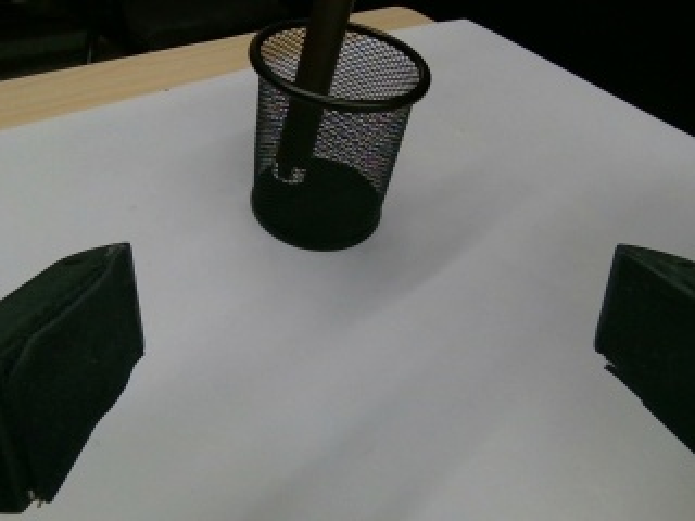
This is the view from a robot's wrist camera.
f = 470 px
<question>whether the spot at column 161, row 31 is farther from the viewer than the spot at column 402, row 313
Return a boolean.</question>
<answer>true</answer>
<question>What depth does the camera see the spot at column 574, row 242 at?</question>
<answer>approximately 32.6 cm</answer>
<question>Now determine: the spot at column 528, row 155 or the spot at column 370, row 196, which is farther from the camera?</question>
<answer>the spot at column 528, row 155</answer>
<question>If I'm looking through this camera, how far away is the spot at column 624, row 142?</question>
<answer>approximately 43.4 cm</answer>
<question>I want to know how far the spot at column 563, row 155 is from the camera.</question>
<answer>approximately 40.0 cm</answer>
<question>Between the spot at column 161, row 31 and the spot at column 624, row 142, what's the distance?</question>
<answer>approximately 83.9 cm</answer>
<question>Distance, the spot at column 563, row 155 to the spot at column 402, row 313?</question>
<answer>approximately 23.9 cm</answer>
